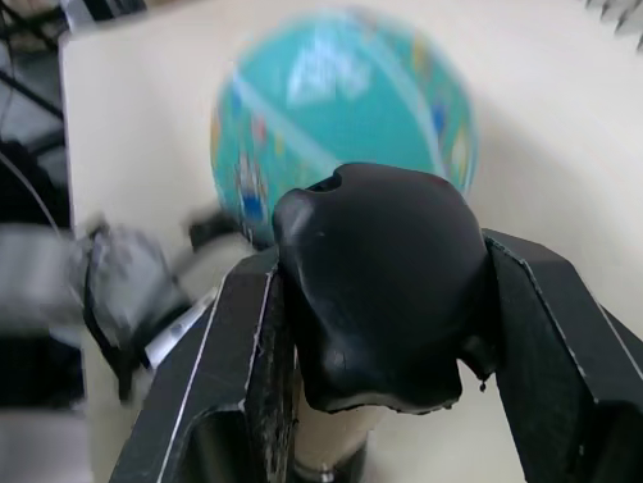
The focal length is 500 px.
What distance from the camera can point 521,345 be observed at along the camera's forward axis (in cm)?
7.2

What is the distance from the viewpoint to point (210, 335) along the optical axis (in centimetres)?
6.7

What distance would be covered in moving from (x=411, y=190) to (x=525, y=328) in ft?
0.10

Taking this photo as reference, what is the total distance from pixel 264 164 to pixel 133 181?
25.4 cm

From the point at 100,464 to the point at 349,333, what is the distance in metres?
0.32

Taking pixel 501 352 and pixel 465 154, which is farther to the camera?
pixel 465 154

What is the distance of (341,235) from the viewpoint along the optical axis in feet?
0.26

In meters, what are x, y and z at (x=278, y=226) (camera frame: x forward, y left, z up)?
(0.085, 0.007, 0.003)

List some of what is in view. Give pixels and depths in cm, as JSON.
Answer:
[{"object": "black T-handle", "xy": [378, 285], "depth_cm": 7.6}]

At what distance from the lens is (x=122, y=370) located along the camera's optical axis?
0.30 metres

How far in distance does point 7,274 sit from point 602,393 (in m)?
0.34

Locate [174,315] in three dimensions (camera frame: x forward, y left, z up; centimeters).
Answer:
(30.7, 8.9, -4.5)

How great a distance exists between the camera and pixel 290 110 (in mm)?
265

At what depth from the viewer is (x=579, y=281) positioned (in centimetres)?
7.0

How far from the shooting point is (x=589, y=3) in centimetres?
52.2

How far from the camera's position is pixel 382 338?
7.4 centimetres

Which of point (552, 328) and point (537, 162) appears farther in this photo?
point (537, 162)

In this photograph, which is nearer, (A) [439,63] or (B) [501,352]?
(B) [501,352]
